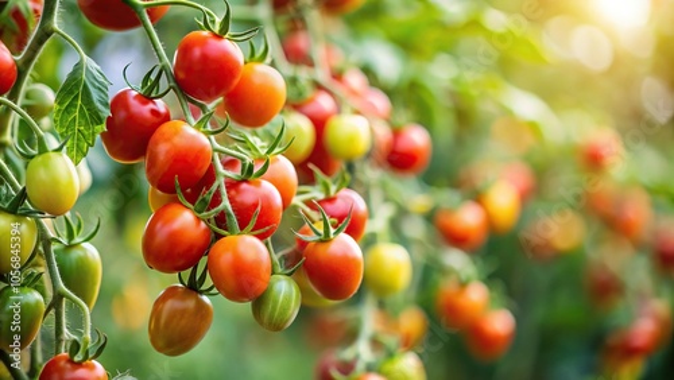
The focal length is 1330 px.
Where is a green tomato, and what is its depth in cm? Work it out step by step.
Location: (80, 270)
Edges: (69, 245), (95, 303)
Size in pixels = √((95 − 69)² + (303 − 245)²) = 64 px
Actual size ≈ 2.7 cm
Depth = focal length × actual size / size in pixels = 1330 × 2.7 / 64 = 56.1 cm
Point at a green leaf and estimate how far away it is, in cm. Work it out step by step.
Location: (82, 108)
Edges: (74, 162), (89, 58)
Size in pixels = √((89 − 74)² + (162 − 58)²) = 105 px
Actual size ≈ 4.5 cm
Depth = focal length × actual size / size in pixels = 1330 × 4.5 / 105 = 57.0 cm
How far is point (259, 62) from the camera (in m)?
0.619
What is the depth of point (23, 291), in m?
0.540
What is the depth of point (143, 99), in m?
0.568
